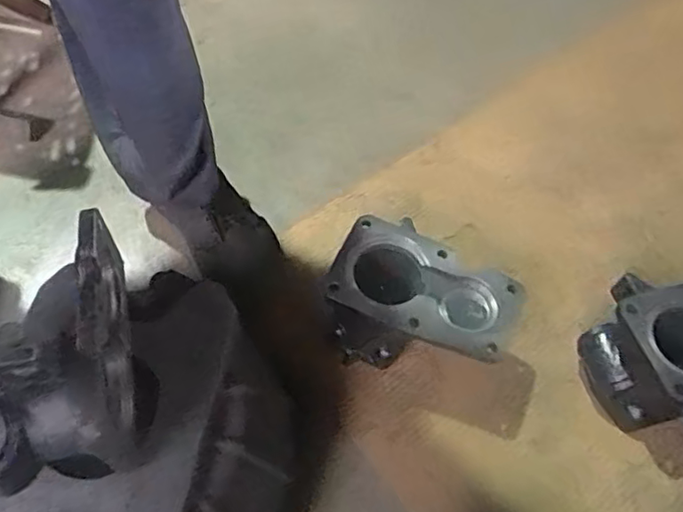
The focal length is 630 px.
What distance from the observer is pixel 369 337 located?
0.700 metres

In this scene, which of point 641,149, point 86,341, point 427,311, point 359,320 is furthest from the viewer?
point 641,149

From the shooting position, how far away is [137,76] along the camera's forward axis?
58.2 cm

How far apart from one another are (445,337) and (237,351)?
0.679ft

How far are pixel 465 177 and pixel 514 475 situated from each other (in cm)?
38.6

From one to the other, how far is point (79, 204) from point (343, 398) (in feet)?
1.424

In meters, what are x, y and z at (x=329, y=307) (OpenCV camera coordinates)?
(-0.015, 0.059, 0.727)

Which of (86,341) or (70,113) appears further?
(70,113)

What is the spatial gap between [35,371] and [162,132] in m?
0.313

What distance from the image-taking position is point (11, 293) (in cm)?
72.6

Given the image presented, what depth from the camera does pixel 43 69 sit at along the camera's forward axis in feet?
2.973

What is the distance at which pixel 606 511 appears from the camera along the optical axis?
664 mm

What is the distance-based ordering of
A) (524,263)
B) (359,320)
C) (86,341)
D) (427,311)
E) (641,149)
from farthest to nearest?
(641,149), (524,263), (359,320), (427,311), (86,341)

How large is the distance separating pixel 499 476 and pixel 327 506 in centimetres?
18.5

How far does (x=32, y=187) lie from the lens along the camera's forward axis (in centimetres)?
81.5

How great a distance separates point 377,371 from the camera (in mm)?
715

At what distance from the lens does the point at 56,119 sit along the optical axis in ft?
2.842

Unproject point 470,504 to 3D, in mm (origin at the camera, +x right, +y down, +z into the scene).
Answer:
(130, 255, 657)

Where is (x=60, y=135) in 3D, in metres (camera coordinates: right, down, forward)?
(-0.396, -0.169, 0.850)

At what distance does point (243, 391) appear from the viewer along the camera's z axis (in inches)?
21.17

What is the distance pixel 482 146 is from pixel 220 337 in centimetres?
55.0

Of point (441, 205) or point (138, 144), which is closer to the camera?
point (138, 144)

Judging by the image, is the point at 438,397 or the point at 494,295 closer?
the point at 494,295
